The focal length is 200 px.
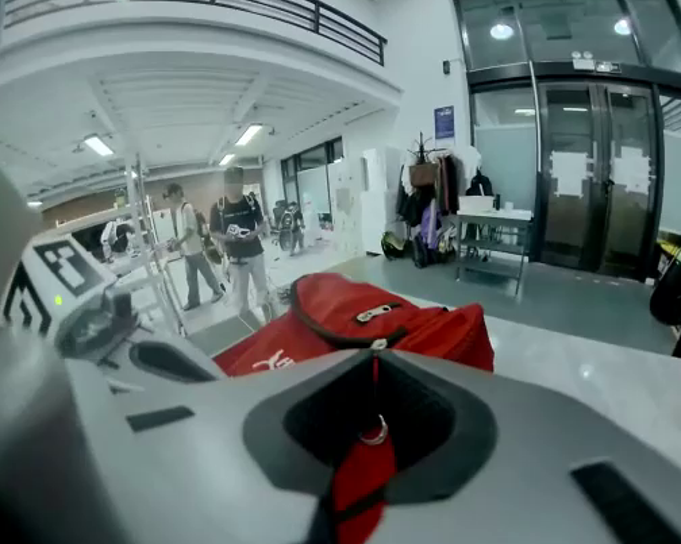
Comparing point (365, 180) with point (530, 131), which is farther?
point (365, 180)

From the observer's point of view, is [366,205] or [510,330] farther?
[366,205]

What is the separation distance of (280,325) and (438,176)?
2497 mm

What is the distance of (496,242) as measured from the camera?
180.8cm

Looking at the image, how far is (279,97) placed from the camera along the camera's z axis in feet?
8.040

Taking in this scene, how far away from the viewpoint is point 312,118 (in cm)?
343.7

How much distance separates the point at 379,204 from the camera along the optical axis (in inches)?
111.53

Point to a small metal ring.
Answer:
[374,431]

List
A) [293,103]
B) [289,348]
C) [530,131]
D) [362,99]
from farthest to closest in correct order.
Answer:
[293,103]
[362,99]
[530,131]
[289,348]

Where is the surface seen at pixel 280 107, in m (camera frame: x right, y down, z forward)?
(-1.118, -2.702, 2.778)

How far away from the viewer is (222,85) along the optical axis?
1.880 m

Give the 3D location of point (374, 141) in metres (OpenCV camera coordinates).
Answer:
(0.525, -2.209, 2.978)

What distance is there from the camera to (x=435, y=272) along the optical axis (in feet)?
7.517

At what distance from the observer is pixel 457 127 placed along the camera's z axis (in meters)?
1.964

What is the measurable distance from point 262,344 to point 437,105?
3245 millimetres

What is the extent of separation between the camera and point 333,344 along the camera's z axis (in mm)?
245

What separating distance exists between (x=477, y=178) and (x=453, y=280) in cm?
126.7

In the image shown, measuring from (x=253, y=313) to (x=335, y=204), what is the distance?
241.5 centimetres
